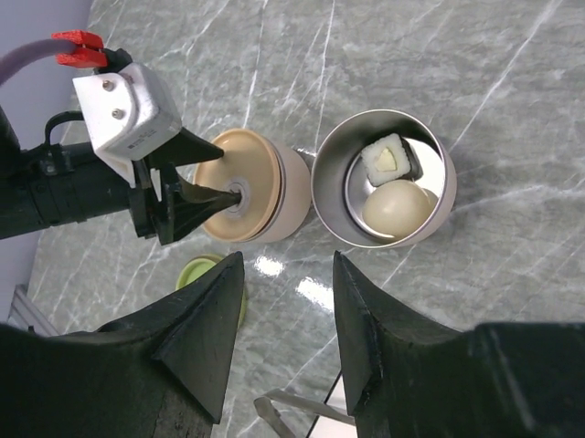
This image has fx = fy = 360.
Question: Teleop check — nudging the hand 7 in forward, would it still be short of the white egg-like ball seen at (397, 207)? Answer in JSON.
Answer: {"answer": false}

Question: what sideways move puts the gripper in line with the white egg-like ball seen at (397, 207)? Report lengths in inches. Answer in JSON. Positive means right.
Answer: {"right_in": 3.4}

